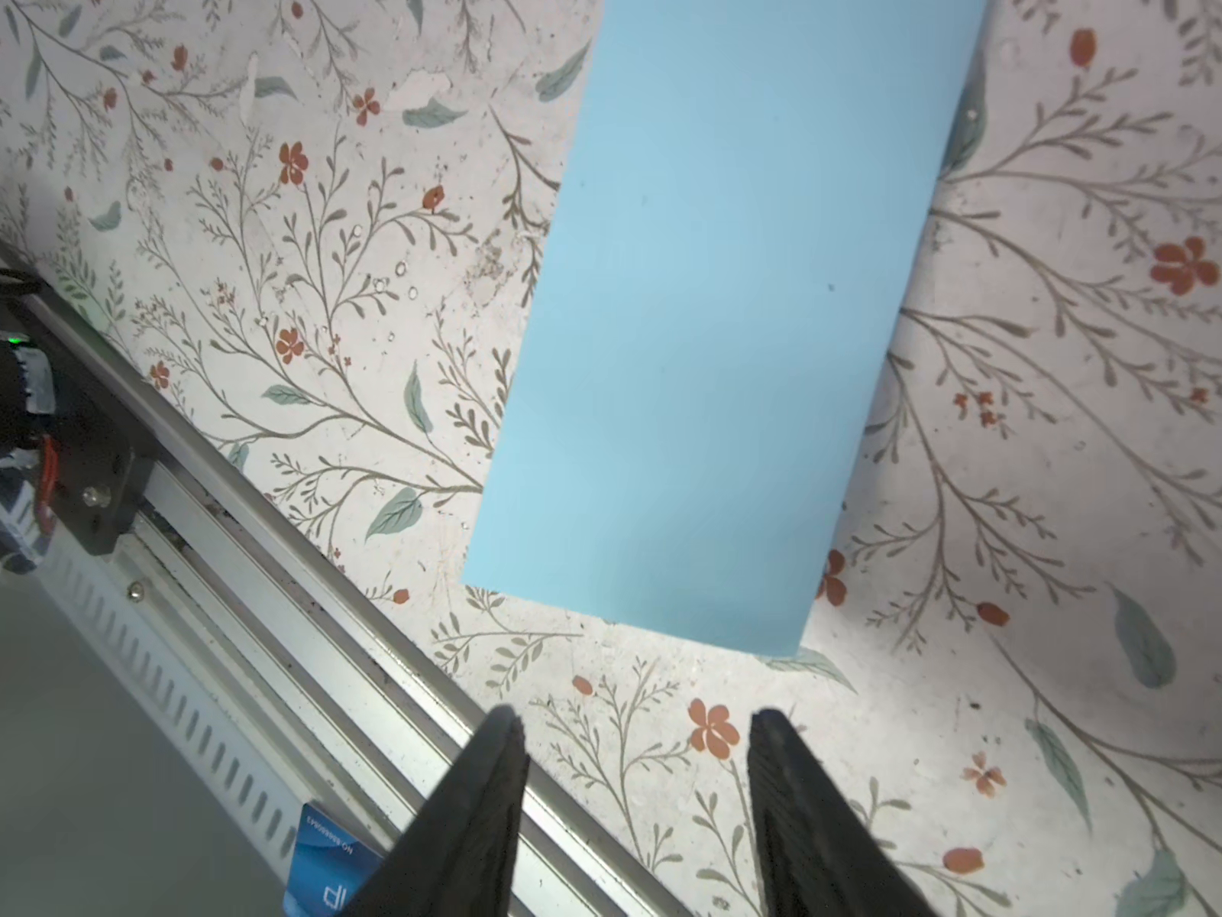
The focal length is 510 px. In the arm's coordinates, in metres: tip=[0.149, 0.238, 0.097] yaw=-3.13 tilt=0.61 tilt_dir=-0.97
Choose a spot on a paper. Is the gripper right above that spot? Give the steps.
Paper: pixel (761, 135)
Where the gripper would land: (693, 654)
Offset right in the image ≈ 0.018 m
Offset up in the image ≈ 0.129 m
Image right, in the arm's axes = (cos(yaw), sin(yaw)) = (cos(-3.13), sin(-3.13)) = (-1.000, -0.012)
Image up, in the arm's axes = (-sin(yaw), cos(yaw)) = (0.012, -1.000)
Move = offset right * image right + offset up * image up = 0.018 * (-1.000, -0.012) + 0.129 * (0.012, -1.000) = (-0.016, -0.129) m
New position = tip + move = (0.149, 0.238) + (-0.016, -0.129) = (0.133, 0.109) m
Distance to move = sqrt((-0.016)^2 + (-0.129)^2) = 0.130 m
Lined up (within 0.02 m)? 0.130 >= 0.02, so no
